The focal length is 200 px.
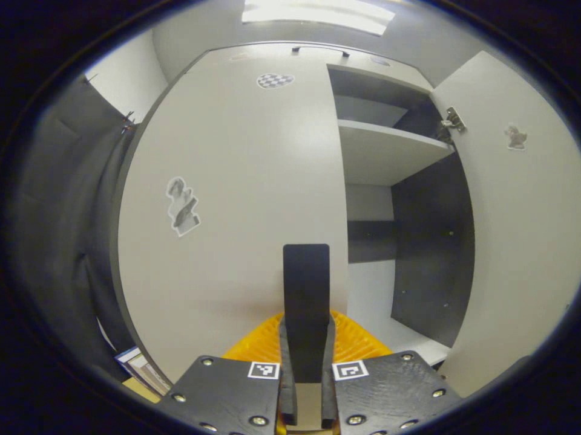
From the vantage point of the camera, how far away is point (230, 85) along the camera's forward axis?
0.206 meters

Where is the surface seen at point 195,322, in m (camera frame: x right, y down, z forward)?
(-0.097, 0.116, 0.148)

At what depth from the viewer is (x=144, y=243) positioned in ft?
0.533

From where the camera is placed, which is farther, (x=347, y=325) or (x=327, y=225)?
(x=327, y=225)

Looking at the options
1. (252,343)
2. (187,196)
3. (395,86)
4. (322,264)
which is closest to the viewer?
(252,343)

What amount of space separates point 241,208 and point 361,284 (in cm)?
40.6

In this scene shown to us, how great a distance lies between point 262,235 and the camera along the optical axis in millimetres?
165

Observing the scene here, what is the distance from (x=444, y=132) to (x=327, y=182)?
0.301 m

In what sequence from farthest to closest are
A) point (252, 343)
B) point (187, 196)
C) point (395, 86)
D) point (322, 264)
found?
point (395, 86), point (187, 196), point (322, 264), point (252, 343)

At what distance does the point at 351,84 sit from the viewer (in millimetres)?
286

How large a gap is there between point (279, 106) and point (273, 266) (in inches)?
7.91

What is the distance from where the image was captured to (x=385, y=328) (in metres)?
0.386

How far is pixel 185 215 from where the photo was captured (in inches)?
6.62

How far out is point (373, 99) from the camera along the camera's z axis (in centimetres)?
32.3

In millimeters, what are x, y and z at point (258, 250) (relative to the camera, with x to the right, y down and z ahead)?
(-28, 32, 163)

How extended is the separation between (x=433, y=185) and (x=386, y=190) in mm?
169

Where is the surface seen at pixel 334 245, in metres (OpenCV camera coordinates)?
(0.038, 0.028, 0.163)

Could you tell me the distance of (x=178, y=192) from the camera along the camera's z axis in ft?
0.567

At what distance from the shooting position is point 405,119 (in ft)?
1.168

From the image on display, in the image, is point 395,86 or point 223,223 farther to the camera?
point 395,86

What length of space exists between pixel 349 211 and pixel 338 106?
294 mm

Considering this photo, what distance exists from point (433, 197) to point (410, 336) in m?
0.366

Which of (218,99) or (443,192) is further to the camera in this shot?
(443,192)
